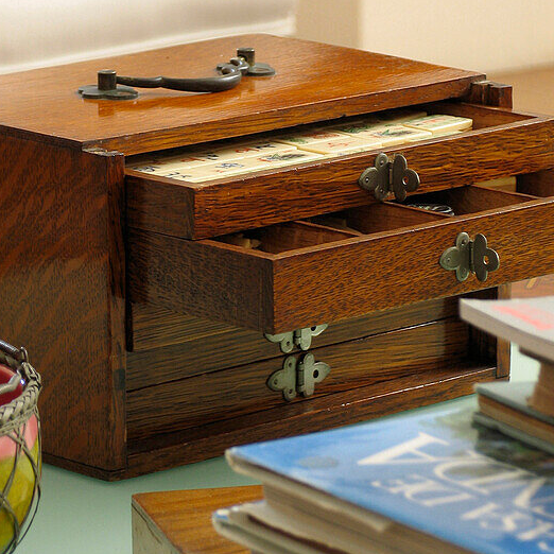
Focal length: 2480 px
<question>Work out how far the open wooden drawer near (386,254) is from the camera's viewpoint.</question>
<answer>107.9 centimeters</answer>
